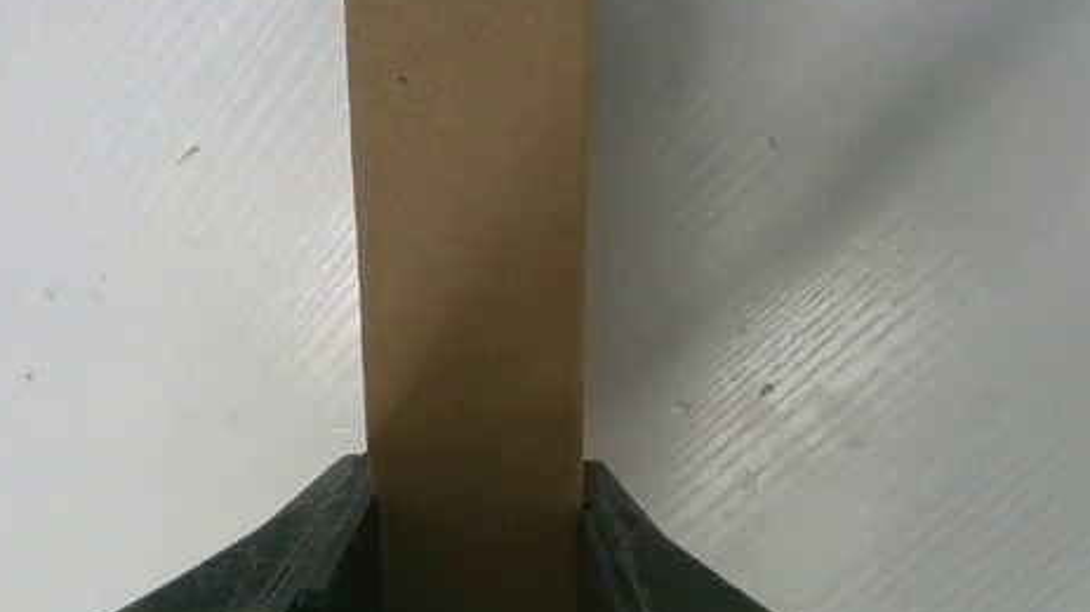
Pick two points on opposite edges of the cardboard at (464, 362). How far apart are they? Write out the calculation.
Physical size ≈ 2.8 cm
Endpoints: (366, 362), (580, 362)
Size in pixels = 580 − 366 = 214 px
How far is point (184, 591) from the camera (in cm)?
9.0
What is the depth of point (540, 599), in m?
0.129
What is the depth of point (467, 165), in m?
0.110
